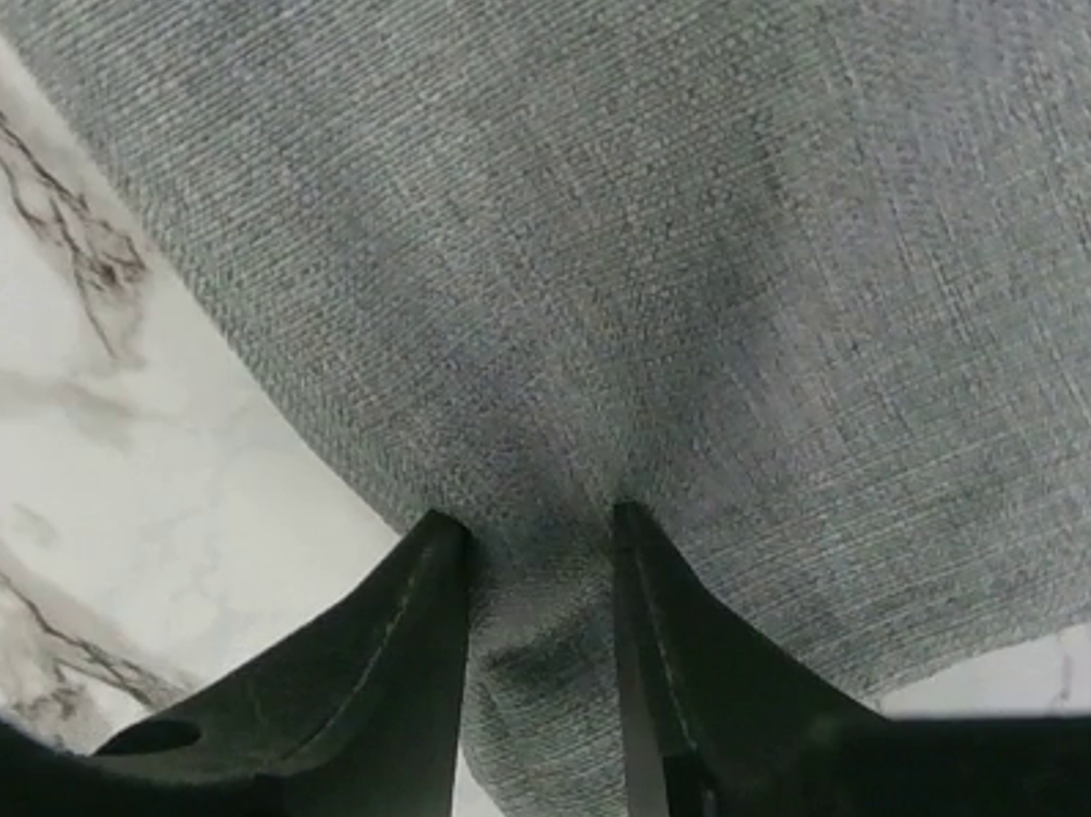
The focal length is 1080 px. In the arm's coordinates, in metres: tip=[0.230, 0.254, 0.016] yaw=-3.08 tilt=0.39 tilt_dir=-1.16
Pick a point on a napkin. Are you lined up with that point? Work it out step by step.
Napkin: pixel (799, 135)
Spot straight below the gripper: (542, 531)
Gap right in the image ~ 0.031 m
Gap up in the image ~ 0.056 m
Image right, in the arm's axes = (cos(yaw), sin(yaw)) = (cos(-3.08), sin(-3.08)) = (-0.998, -0.062)
Image up, in the arm's axes = (-sin(yaw), cos(yaw)) = (0.062, -0.998)
Move = gap right * image right + gap up * image up = 0.031 * (-0.998, -0.062) + 0.056 * (0.062, -0.998) = (-0.027, -0.058) m
Goal = tip + move = (0.230, 0.254) + (-0.027, -0.058) = (0.203, 0.196) m
Distance to move = sqrt((-0.027)**2 + (-0.058)**2) = 0.064 m
Lined up (within 0.02 m)? 0.064 >= 0.02, so no
